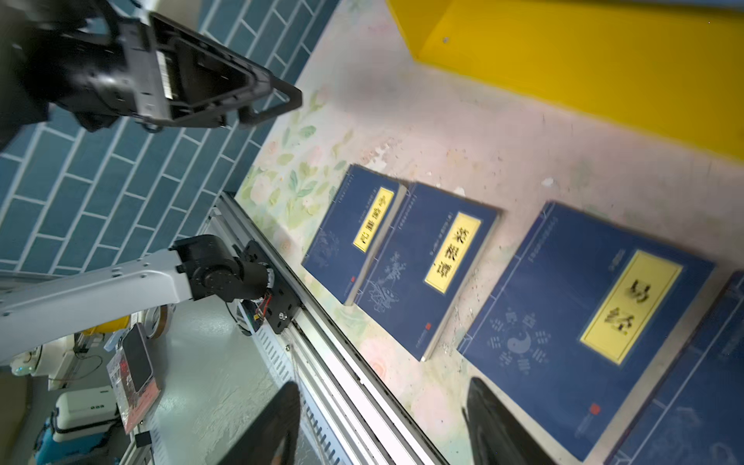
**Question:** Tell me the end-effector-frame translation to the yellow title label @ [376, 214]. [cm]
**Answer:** Move 0.2 cm right, 5.1 cm down and 30.1 cm forward.

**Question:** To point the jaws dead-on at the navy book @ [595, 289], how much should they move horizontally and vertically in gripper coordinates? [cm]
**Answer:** In the gripper frame, pointing the fingers straight at the navy book @ [595, 289] calls for a shift of 20.7 cm right and 6.0 cm down.

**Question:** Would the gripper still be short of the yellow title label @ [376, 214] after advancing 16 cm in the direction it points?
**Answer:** Yep.

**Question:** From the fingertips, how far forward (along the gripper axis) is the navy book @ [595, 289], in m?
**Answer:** Still 0.138 m.

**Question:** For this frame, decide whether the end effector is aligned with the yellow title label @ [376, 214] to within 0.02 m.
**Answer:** Nope.

